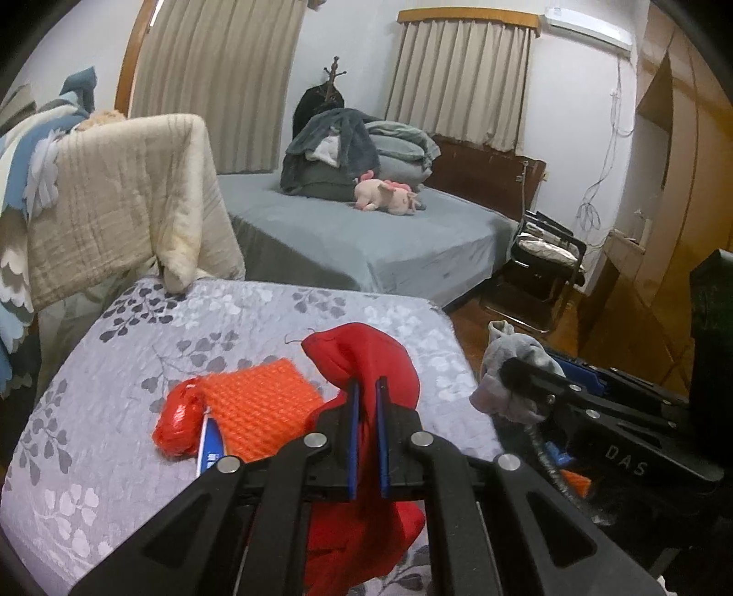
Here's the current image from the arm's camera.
| the blue-white packet at (211, 447) vs the folding chair at (541, 271) nearer camera | blue-white packet |
| the red cloth at (367, 349) / the point at (233, 449) distance (mm) | 136 |
| dist the crumpled red plastic bag at (181, 424) to the folding chair at (541, 271) (mm) | 1632 |
| depth difference (the crumpled red plastic bag at (181, 424) farther than the red cloth at (367, 349)) (mm) | 56 |
| the point at (444, 88) rearward offset from the point at (233, 449) (mm) | 1792 |
| distance camera to the point at (253, 253) (mm) | 960 |
